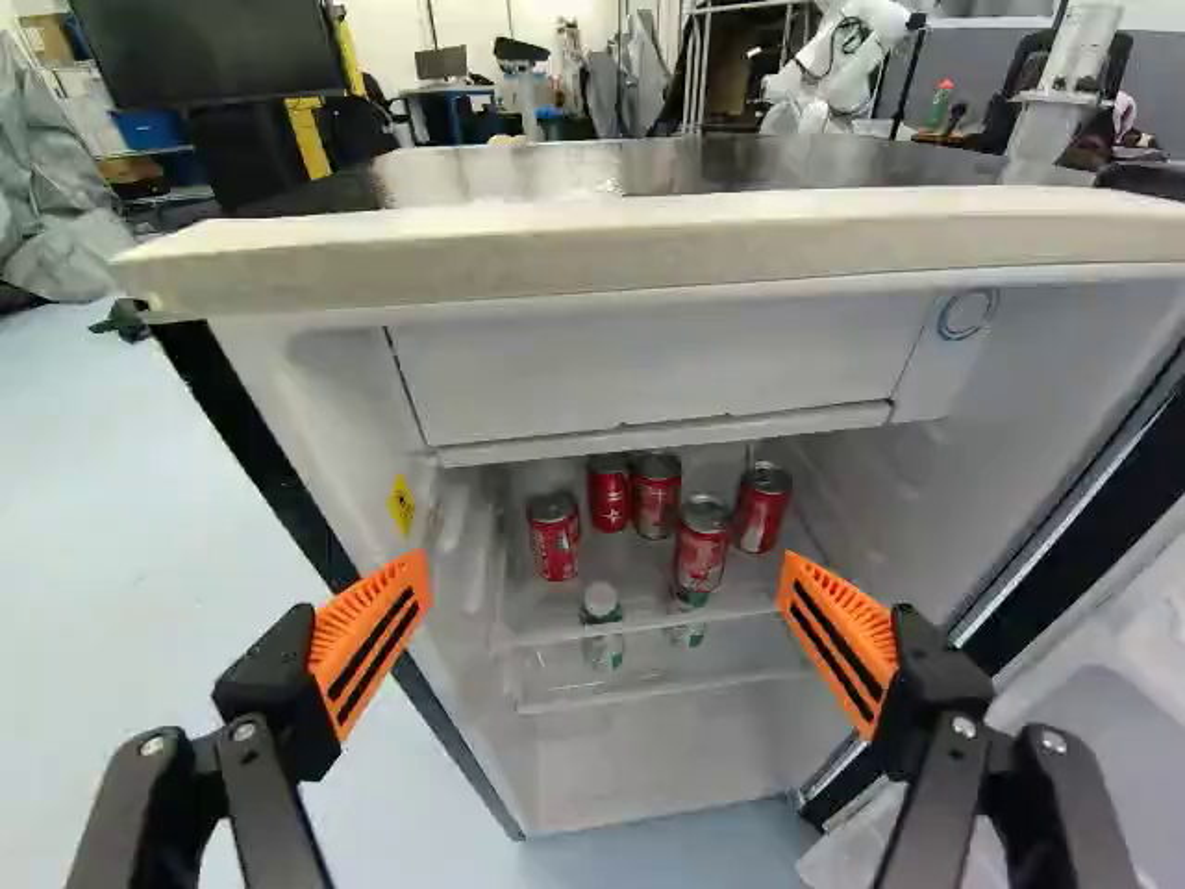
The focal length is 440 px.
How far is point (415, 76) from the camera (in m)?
5.677
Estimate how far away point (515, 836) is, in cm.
62.5
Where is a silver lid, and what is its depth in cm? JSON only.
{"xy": [706, 513], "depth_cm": 46.0}
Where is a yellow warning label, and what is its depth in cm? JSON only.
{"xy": [400, 504], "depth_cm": 26.9}
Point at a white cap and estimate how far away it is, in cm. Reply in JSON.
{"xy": [598, 593], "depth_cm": 51.6}
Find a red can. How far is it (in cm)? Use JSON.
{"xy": [763, 495], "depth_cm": 48.0}
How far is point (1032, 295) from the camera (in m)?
0.259
